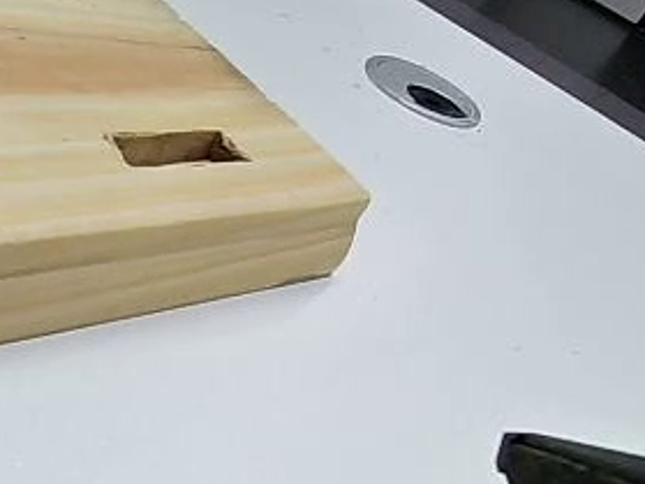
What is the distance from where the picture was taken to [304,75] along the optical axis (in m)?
0.321

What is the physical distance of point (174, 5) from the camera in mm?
317

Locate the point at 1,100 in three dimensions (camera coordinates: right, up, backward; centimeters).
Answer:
(-7.1, 3.2, -15.5)

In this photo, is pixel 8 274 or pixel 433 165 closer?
pixel 8 274

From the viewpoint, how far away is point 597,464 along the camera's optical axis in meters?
0.082

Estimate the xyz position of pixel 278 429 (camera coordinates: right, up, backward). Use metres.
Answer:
(-0.009, -0.040, -0.148)

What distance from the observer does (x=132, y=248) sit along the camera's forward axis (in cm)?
14.3

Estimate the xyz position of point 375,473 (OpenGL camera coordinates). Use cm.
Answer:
(1.2, -5.0, -15.1)

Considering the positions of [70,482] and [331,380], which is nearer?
[70,482]

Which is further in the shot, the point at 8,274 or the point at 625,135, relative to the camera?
the point at 625,135

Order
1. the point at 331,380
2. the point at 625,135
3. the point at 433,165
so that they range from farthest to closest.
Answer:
the point at 625,135 > the point at 433,165 > the point at 331,380

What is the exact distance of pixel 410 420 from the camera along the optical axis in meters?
0.171

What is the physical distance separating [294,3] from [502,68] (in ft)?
0.428

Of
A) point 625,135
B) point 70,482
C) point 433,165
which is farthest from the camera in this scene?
point 625,135

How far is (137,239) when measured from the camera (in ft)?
0.468

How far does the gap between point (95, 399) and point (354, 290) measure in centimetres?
9.4

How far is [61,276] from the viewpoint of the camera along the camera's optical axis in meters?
0.133

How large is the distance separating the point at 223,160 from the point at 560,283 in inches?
5.48

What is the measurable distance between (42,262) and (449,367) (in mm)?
115

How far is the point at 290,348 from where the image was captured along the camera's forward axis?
0.172 meters

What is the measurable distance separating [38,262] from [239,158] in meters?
0.069

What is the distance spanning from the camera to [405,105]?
0.341 metres

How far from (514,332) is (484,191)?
89 mm
